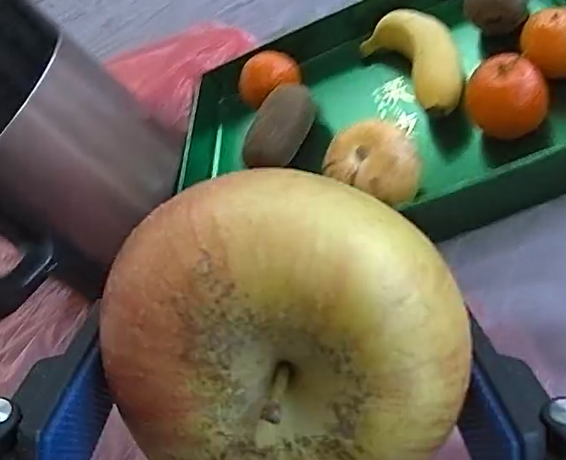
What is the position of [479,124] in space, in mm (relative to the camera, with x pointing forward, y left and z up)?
(269, -108, 56)

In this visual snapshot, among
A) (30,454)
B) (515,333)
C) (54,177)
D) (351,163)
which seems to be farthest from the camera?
(54,177)

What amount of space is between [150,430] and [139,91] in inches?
16.15

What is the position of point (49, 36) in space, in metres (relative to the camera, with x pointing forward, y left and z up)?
(0.276, 0.141, 0.114)

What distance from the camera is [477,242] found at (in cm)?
24.0

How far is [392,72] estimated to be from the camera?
1.160 ft

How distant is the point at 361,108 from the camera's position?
346 millimetres

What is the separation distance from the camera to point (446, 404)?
0.286 feet

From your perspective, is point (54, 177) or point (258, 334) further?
point (54, 177)

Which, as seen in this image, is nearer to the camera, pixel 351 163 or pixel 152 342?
pixel 152 342

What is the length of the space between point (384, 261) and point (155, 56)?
45.2 cm

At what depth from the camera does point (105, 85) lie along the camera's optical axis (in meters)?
0.315

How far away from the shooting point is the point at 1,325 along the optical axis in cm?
39.7

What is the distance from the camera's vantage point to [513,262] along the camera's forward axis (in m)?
0.222

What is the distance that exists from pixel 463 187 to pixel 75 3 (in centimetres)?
101.1

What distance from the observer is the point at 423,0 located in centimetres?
37.3

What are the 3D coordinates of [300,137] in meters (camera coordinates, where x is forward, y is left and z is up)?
(0.340, -0.011, 0.061)

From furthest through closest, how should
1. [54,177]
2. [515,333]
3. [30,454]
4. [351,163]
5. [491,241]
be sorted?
1. [54,177]
2. [351,163]
3. [491,241]
4. [515,333]
5. [30,454]

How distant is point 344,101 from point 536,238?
0.182 meters

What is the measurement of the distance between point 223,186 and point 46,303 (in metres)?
0.356

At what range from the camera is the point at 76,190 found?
30.1cm

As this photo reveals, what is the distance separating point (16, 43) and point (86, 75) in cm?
5.5
